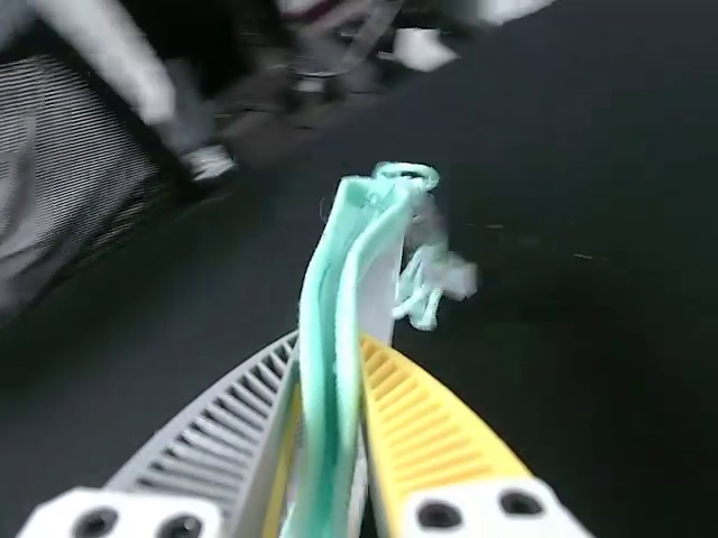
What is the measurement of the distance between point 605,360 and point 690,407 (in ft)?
0.136

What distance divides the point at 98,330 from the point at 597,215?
0.309 m

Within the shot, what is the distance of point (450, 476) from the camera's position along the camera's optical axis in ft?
0.266

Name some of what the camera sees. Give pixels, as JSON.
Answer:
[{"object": "pouch", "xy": [356, 241]}]

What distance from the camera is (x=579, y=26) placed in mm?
324

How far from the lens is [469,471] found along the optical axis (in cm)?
8.2

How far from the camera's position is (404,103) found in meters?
0.334

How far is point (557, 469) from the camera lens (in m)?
0.243

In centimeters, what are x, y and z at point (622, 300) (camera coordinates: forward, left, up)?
(26.3, -14.1, -1.9)

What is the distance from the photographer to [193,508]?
7.1cm

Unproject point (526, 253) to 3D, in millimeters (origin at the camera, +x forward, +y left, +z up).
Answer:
(282, -99, 5)

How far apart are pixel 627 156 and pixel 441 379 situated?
0.162 m

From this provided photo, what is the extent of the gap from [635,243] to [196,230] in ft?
0.858

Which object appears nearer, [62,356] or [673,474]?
[673,474]

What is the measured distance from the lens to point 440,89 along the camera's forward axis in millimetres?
331

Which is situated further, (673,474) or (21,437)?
(21,437)

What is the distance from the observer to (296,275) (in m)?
0.308
